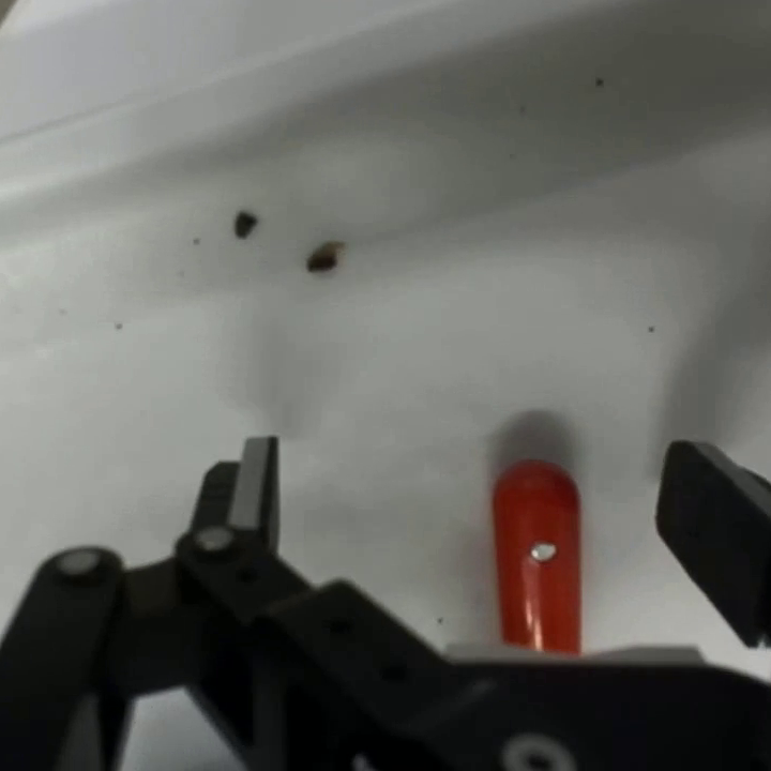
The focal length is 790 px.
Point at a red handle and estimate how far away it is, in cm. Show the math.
Pixel: (538, 490)
Endpoints: (496, 558), (579, 557)
Size in pixels = sqrt((579 - 496)**2 + (558 - 557)**2) = 83 px
Actual size ~ 1.7 cm
Distance = focal length * actual size / size in pixels = 790 * 1.7 / 83 = 16.2 cm
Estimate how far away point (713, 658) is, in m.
0.19
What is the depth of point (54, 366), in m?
0.17
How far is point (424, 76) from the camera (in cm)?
14.1
